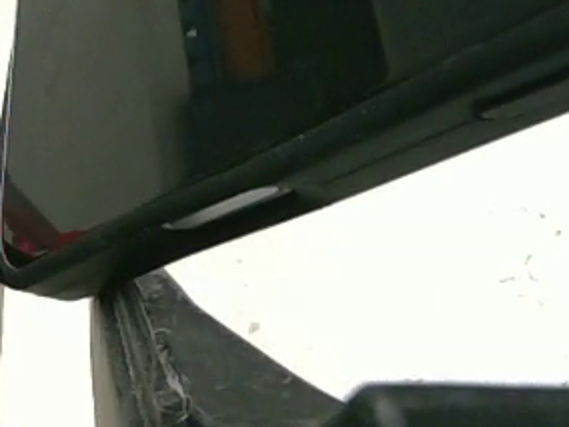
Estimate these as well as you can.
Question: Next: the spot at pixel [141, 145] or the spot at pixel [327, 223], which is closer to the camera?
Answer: the spot at pixel [141, 145]

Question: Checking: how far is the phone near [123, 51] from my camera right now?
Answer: 115 millimetres

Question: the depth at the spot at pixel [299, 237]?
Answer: 391 millimetres

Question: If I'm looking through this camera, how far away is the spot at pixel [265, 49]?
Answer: 92 millimetres

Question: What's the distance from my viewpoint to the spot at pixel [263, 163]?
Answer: 89 millimetres

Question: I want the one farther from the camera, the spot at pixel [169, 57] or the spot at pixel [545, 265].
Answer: the spot at pixel [545, 265]

